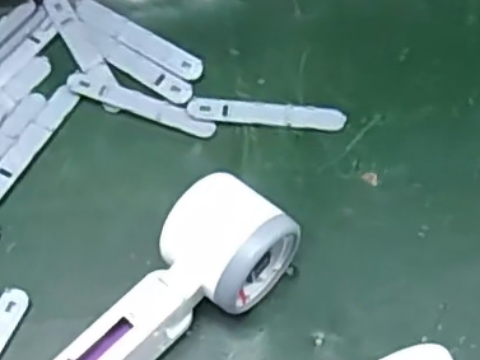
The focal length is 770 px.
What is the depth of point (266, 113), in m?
0.473
